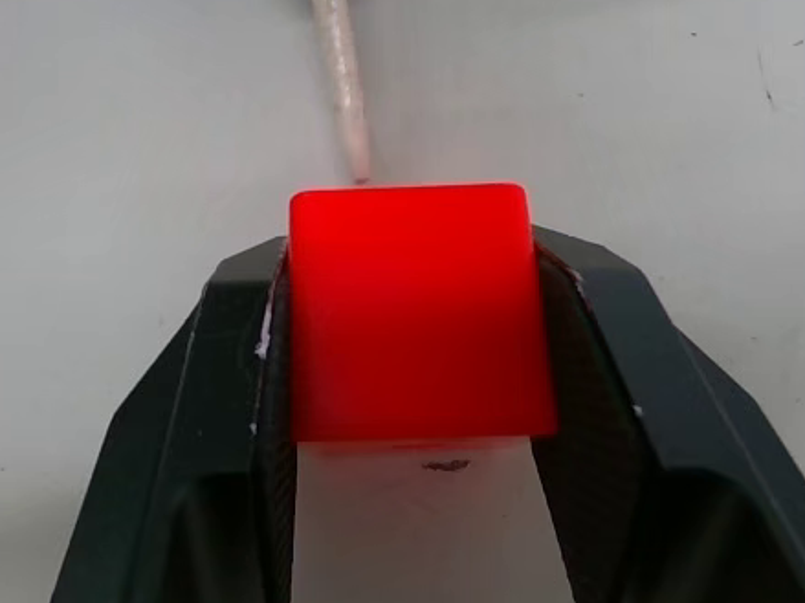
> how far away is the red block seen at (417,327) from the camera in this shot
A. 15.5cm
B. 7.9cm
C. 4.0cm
B
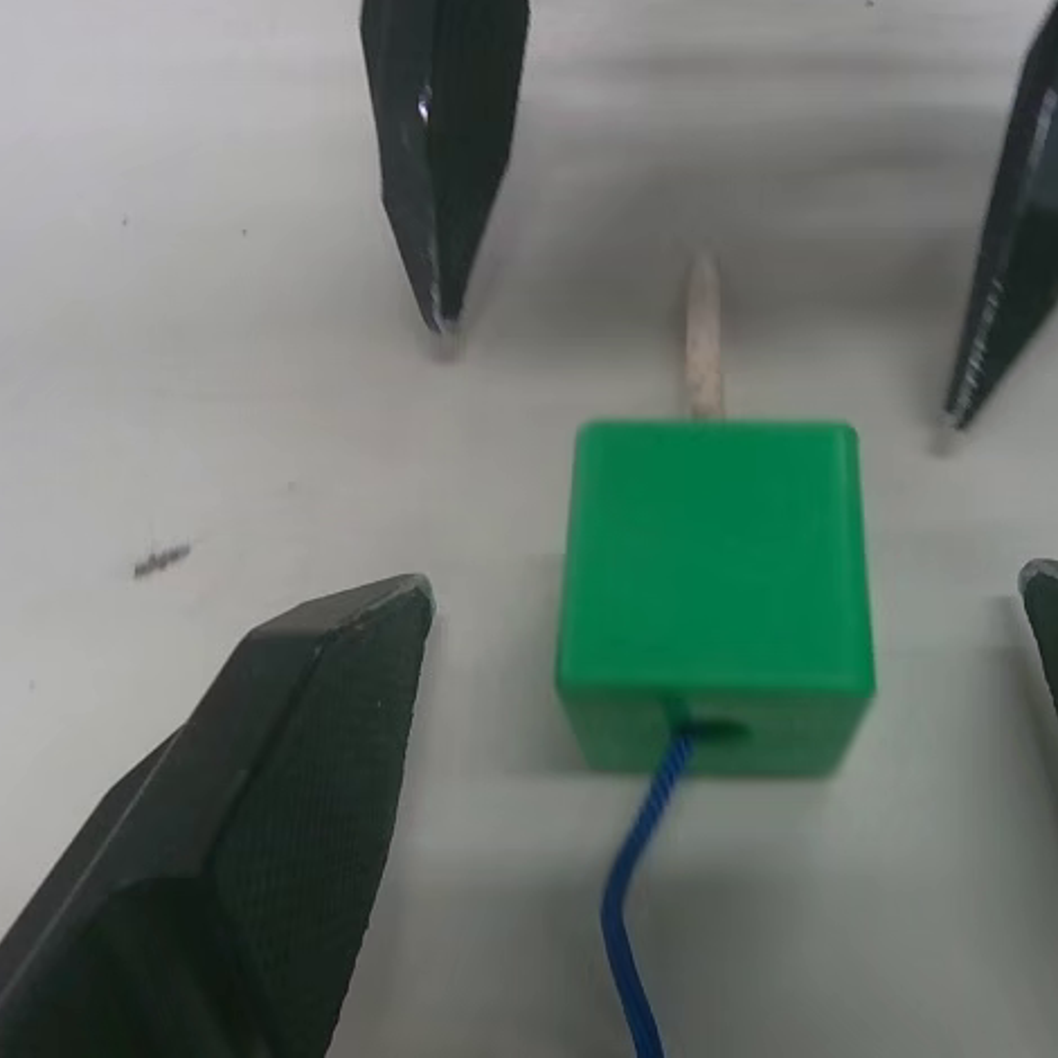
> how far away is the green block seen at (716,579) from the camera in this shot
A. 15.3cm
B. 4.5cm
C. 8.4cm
C
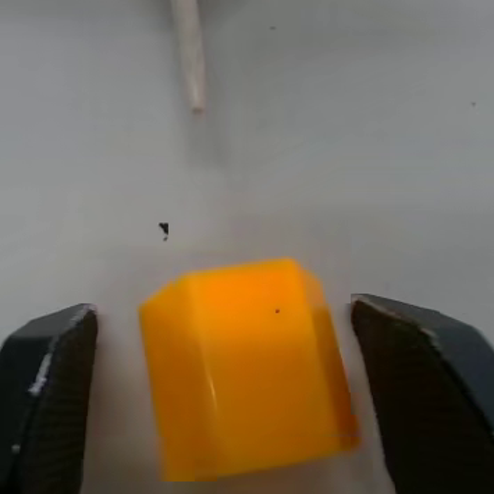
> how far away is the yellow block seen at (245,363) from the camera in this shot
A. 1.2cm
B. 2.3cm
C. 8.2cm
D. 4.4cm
C
